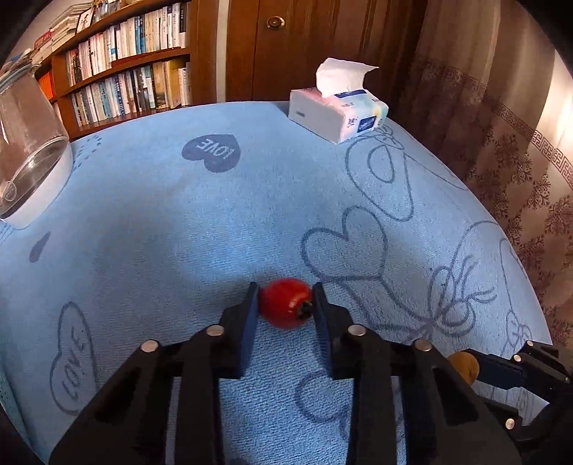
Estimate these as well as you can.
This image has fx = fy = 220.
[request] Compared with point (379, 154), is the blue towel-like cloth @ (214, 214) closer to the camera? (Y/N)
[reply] Y
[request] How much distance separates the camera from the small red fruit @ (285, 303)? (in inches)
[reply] 4.2
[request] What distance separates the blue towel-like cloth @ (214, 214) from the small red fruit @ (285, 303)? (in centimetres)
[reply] 9.0
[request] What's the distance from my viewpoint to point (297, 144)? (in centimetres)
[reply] 23.4
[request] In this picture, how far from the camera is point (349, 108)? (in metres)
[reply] 0.224
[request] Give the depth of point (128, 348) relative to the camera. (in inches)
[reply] 3.6
